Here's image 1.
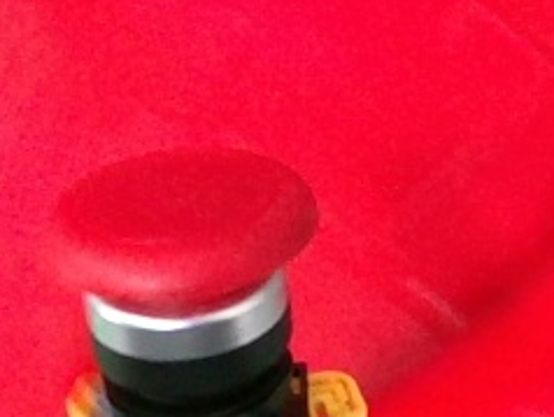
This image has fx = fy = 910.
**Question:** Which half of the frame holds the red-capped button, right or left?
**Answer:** Left.

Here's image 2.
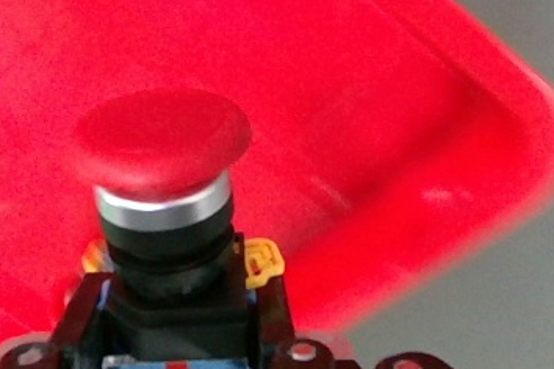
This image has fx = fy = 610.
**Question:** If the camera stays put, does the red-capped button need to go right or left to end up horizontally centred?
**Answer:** Right.

